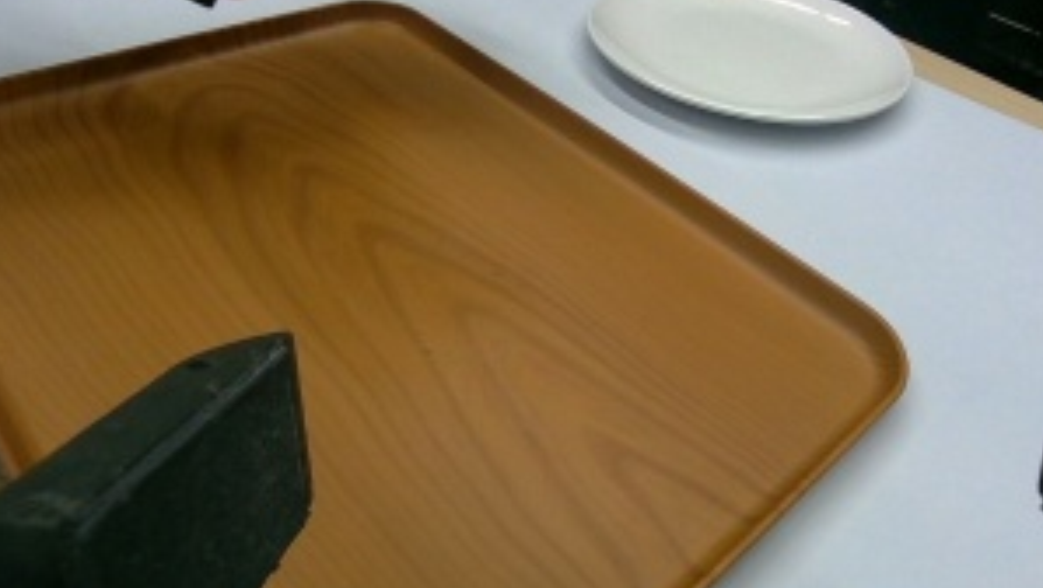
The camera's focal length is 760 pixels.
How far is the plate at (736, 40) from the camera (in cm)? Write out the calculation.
True size ≈ 19.9 cm
Edge pixels: (592, 7), (908, 86)
Apparent size = sqrt((908 - 592)^2 + (86 - 7)^2) = 326 px
Distance from the camera = focal length * true size / apparent size = 760 * 19.9 / 326 = 46.4 cm
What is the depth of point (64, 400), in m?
0.244
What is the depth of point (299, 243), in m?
0.307
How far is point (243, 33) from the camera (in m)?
0.413
